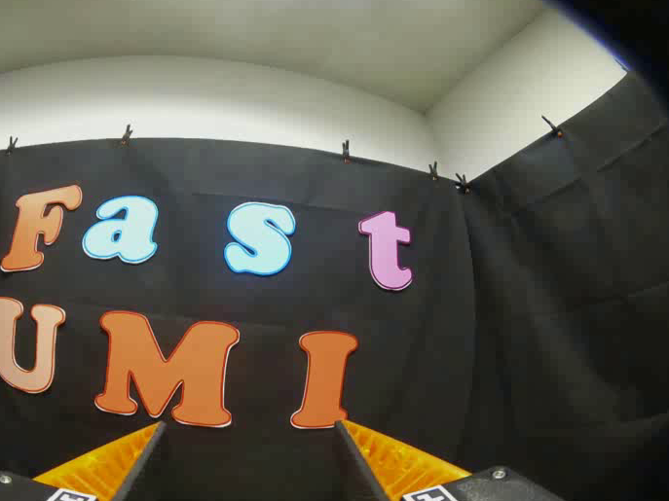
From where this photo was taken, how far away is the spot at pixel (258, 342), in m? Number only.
0.776
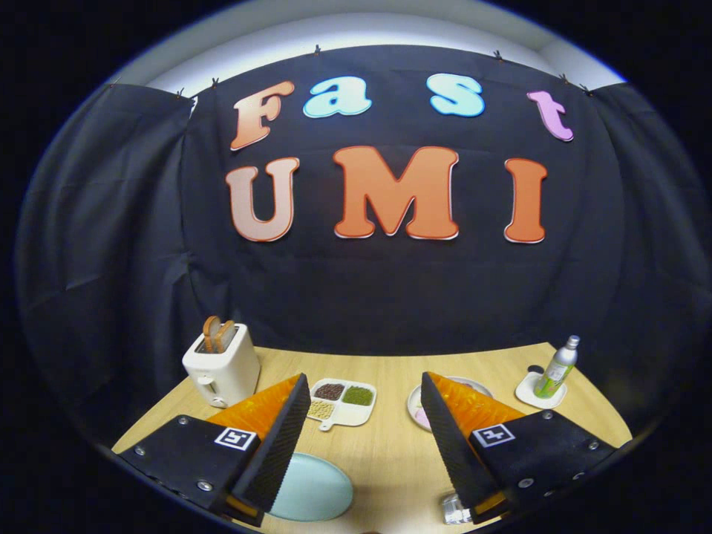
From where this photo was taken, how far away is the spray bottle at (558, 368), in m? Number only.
0.335
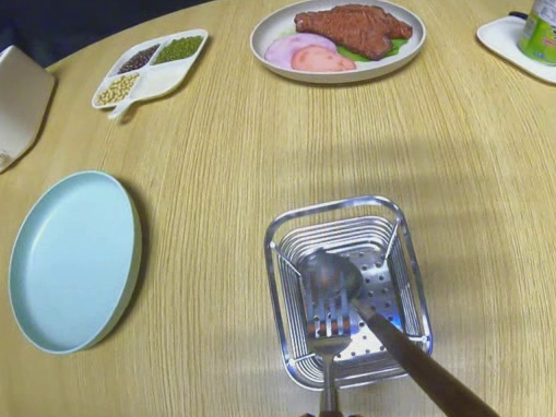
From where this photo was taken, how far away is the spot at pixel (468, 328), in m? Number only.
0.223
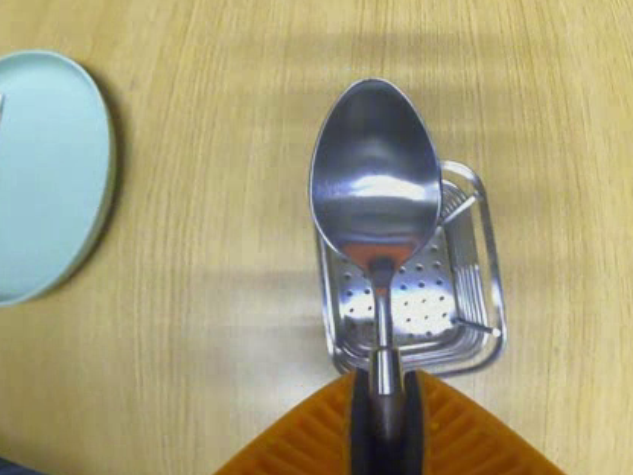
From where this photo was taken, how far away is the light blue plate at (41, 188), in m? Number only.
0.329
